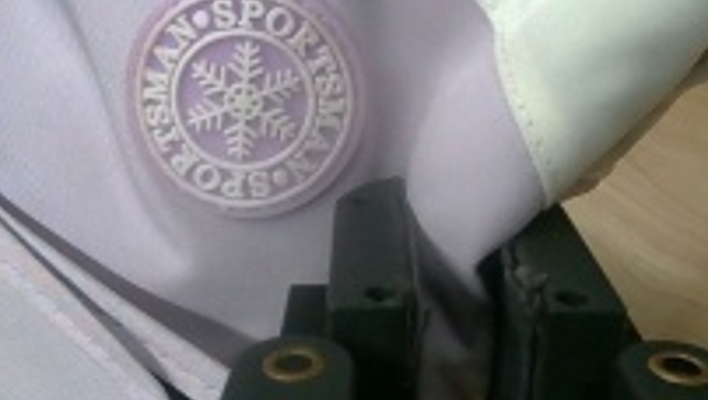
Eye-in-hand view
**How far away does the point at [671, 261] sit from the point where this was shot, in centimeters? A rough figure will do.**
26 centimeters

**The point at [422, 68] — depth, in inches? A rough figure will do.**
4 inches

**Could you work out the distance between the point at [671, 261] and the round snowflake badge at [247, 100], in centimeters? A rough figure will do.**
21 centimeters

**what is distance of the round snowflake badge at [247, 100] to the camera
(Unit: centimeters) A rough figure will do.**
9 centimeters

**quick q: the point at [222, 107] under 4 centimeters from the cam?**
no

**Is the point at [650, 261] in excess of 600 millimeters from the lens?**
no

